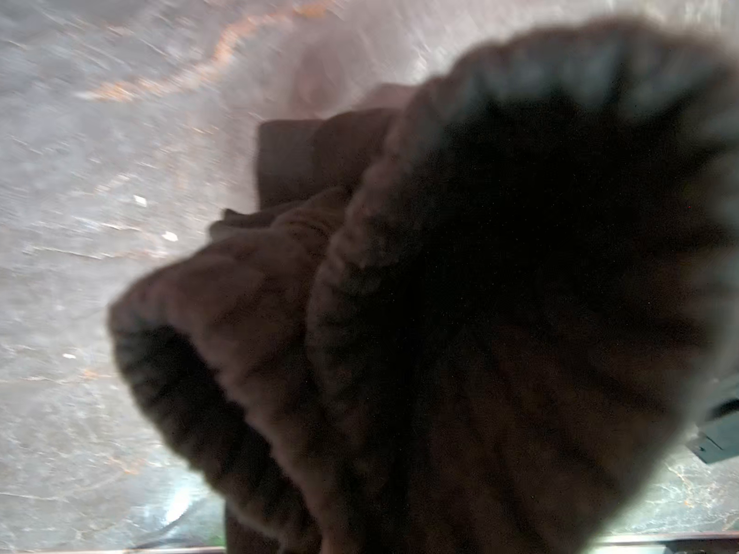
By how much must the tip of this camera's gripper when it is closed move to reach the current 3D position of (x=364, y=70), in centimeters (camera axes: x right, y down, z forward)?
(-0.5, -17.9, 11.2)

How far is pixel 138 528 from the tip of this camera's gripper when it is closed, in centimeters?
38.3

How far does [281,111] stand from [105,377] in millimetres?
255

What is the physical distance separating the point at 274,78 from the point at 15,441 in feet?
1.228

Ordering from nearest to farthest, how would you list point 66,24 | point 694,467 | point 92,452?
1. point 66,24
2. point 92,452
3. point 694,467

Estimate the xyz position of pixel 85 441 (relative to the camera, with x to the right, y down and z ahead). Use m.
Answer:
(-0.258, 0.140, 0.292)

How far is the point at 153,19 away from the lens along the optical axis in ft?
0.643

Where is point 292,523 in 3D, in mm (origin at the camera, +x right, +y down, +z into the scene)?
(-19, 58, 79)

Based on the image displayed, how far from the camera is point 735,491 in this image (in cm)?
34.1

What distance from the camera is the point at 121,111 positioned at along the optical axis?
0.692 feet

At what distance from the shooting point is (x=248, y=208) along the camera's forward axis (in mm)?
232

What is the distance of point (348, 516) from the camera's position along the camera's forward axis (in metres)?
0.063

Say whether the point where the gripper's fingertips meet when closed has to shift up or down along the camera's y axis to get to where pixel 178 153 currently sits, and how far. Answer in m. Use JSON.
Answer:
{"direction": "up", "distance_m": 0.131}

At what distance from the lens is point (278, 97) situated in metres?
0.210

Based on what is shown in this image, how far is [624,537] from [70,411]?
23.37 inches

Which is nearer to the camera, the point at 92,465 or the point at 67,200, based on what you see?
the point at 67,200

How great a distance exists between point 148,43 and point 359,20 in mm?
134

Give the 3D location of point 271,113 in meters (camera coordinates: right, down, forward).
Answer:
(-0.066, -0.104, 0.213)

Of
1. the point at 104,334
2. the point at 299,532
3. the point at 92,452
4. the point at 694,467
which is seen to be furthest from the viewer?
the point at 694,467

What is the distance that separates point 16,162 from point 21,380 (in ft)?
0.561

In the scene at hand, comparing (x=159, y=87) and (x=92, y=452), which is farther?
(x=92, y=452)

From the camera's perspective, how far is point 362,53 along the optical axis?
204 millimetres

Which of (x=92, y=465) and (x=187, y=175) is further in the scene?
(x=92, y=465)

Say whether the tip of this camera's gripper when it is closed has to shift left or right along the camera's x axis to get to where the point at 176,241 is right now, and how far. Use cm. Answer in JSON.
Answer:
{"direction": "left", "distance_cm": 14.7}

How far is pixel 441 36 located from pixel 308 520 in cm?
24.6

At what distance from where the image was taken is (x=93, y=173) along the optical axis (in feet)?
0.730

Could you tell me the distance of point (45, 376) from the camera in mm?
270
